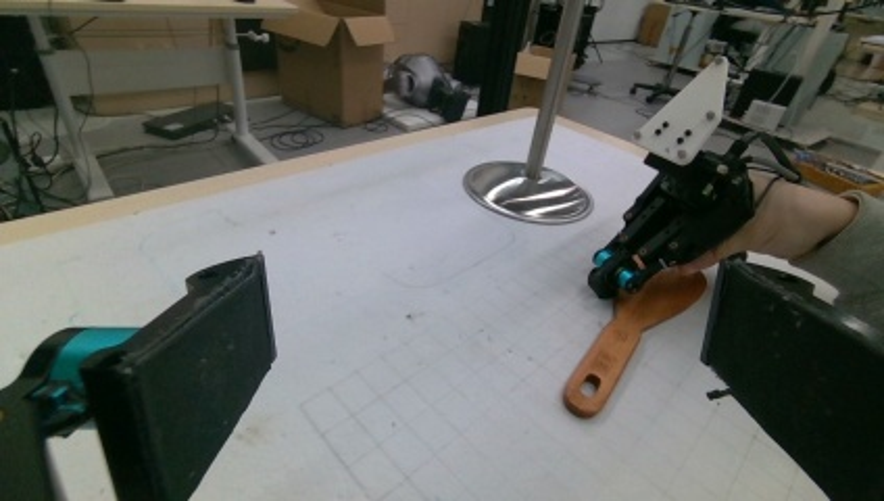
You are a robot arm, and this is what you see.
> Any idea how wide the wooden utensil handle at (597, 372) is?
2.5cm
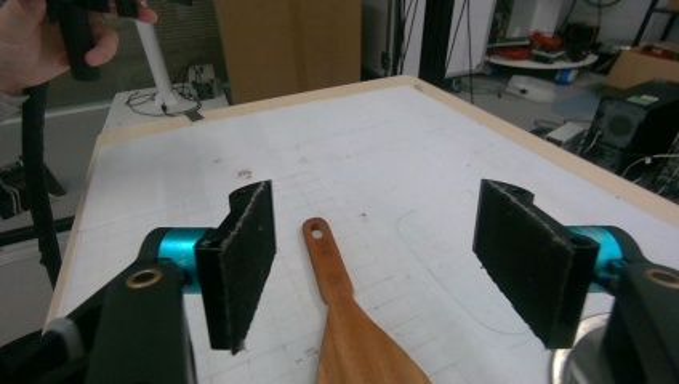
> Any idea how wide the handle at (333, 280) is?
2.2cm
